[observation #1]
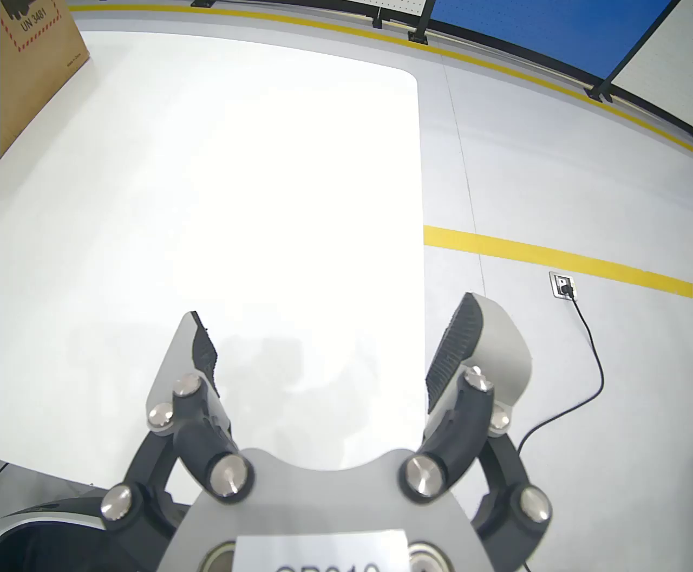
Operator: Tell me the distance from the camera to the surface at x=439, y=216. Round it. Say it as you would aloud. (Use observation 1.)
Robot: One hundred fourteen centimetres
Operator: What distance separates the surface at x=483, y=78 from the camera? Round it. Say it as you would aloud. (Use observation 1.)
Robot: One hundred sixty-six centimetres
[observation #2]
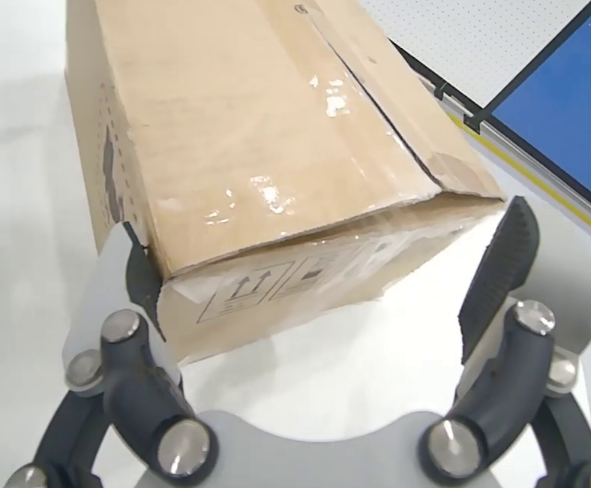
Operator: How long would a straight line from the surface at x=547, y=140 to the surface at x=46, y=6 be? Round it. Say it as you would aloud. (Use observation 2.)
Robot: Two hundred sixty-five centimetres
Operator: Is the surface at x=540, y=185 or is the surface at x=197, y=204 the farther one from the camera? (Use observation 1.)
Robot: The surface at x=540, y=185
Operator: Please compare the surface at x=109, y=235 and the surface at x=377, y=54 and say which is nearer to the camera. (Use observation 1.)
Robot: The surface at x=109, y=235
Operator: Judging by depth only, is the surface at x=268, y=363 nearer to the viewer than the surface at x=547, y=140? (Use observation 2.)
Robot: Yes
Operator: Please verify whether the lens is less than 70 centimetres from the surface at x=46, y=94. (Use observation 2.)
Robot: Yes
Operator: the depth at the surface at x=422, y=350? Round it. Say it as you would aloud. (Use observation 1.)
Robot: Twenty-five centimetres
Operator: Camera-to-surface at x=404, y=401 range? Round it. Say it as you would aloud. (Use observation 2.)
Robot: Thirty-three centimetres
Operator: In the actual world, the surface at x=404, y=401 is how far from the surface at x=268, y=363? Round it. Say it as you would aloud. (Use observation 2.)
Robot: Thirteen centimetres
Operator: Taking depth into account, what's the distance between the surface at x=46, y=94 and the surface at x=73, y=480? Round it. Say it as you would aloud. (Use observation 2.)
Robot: Thirty-five centimetres
